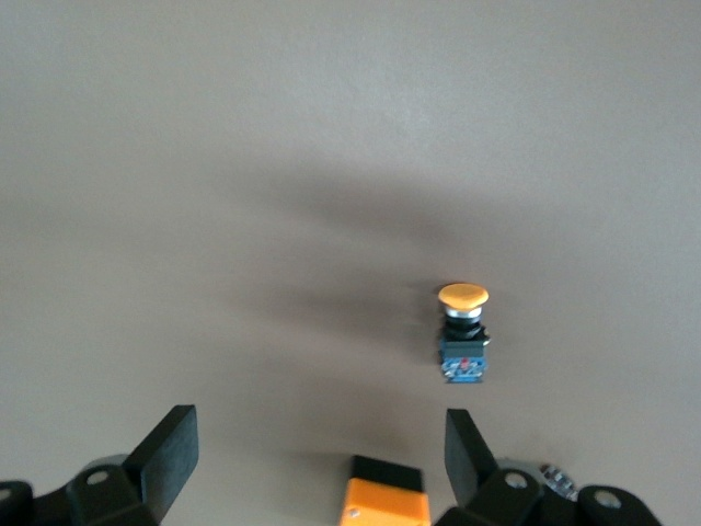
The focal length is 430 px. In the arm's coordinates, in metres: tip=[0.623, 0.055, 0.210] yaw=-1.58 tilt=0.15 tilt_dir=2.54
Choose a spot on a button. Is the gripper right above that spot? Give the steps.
Button: pixel (462, 333)
Going straight down, the gripper lands at: (358, 276)
Error right in the image ~ 0.088 m
Error up in the image ~ -0.044 m
Image right, in the arm's axes = (cos(yaw), sin(yaw)) = (cos(-1.58), sin(-1.58)) = (-0.009, -1.000)
Image up, in the arm's axes = (-sin(yaw), cos(yaw)) = (1.000, -0.009)
Move = error right * image right + error up * image up = 0.088 * (-0.009, -1.000) + (-0.044) * (1.000, -0.009) = (-0.045, -0.088) m
New position = tip + move = (0.623, 0.055) + (-0.045, -0.088) = (0.578, -0.033) m
Distance to move = sqrt((-0.045)**2 + (-0.088)**2) = 0.099 m
Lined up (within 0.02 m)? 0.099 >= 0.02, so no
